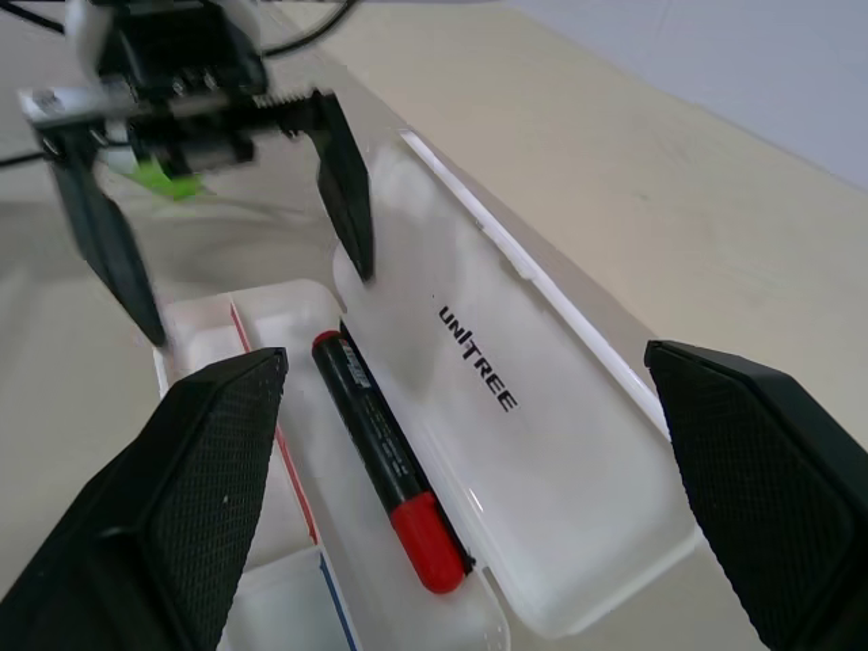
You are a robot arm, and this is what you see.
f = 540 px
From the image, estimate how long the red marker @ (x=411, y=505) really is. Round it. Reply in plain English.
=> From one end to the other, the red marker @ (x=411, y=505) is roughly 12 centimetres.
